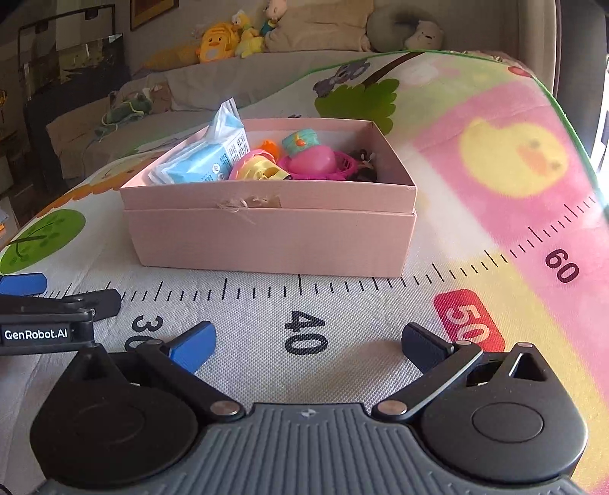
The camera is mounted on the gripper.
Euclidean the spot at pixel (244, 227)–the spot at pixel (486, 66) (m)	0.432
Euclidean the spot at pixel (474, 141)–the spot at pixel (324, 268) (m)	0.232
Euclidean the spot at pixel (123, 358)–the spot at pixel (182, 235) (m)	0.117
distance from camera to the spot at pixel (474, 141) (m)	0.258
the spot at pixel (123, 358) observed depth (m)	0.076
